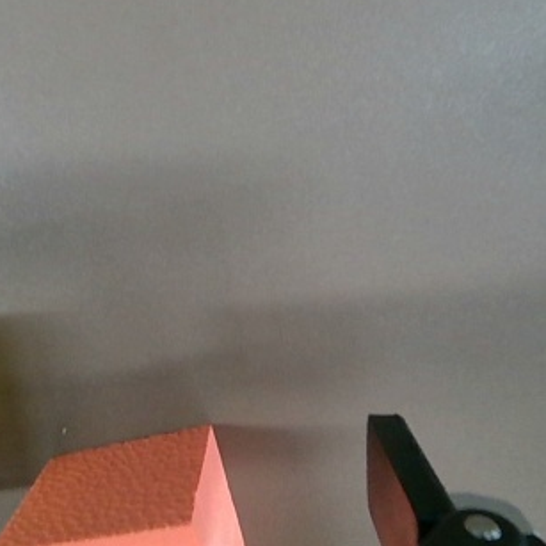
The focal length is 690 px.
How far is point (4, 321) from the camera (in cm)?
24.3
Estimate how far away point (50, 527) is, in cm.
19.7
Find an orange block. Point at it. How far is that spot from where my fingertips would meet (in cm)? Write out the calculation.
Where the fingertips would meet: pixel (165, 429), depth ~ 16.4 cm
Orange block: pixel (125, 521), depth ~ 19.1 cm
Ahead = object depth - fingertip depth = 19.1 - 16.4 = 2.7 cm
Right of the fingertips ~ -1.3 cm
Down from the fingertips ~ 3.6 cm
Straight-line distance = sqrt(ahead**2 + right**2 + down**2) = sqrt(2.7**2 + (-1.3)**2 + 3.6**2) = 4.7 cm
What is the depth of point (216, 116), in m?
0.230
